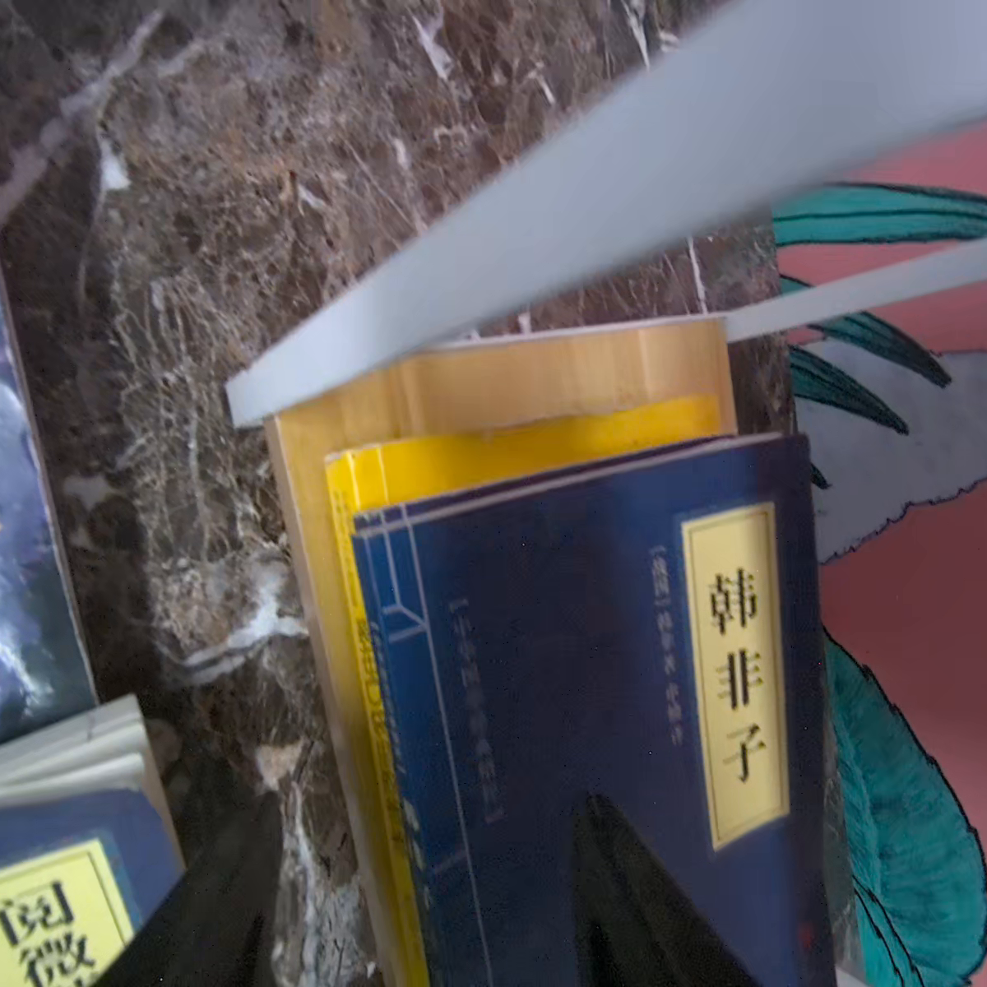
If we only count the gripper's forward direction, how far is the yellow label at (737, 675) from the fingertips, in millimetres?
approximately 58 millimetres

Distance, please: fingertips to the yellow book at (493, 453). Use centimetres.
approximately 8.6 centimetres

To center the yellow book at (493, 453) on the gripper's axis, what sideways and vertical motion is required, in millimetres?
21 millimetres to the right, 34 millimetres up

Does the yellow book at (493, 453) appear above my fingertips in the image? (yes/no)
yes

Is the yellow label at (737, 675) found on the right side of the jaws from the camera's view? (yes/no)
yes

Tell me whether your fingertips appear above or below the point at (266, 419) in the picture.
below

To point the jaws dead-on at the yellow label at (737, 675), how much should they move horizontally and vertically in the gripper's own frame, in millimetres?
91 millimetres to the right, 22 millimetres down

